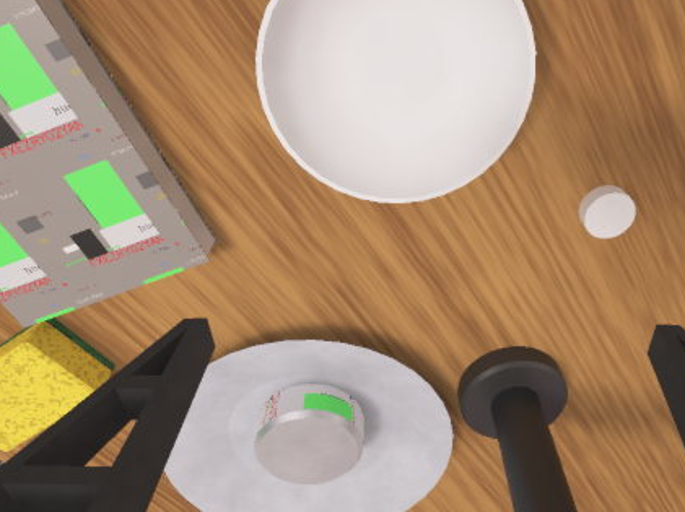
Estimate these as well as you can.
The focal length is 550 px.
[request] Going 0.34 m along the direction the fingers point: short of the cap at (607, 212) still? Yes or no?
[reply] No.
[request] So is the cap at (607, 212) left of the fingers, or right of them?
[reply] right
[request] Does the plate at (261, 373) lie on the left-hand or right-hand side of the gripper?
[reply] left
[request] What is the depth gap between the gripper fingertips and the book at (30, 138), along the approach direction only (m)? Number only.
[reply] 0.197
